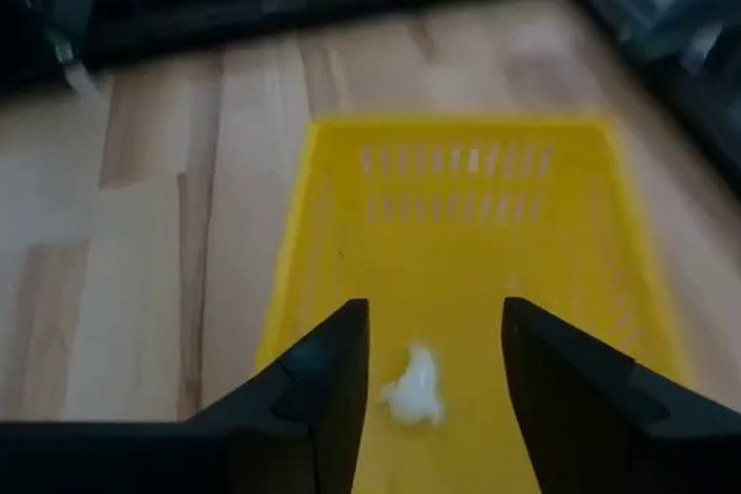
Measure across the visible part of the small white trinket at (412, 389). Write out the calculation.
Actual size: about 2.9 cm
Edges: (412, 347), (412, 424)
Size in the image = 424 - 347 = 77 px
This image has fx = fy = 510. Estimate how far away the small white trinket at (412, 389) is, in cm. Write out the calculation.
Depth = focal length * actual size / size in the image = 510 * 2.9 / 77 = 19.2 cm
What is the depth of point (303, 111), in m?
0.28
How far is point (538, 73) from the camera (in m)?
0.29
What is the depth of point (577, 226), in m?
0.20
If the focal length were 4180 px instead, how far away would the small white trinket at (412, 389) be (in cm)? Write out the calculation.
Depth = focal length * actual size / size in the image = 4180 * 2.9 / 77 = 157.4 cm
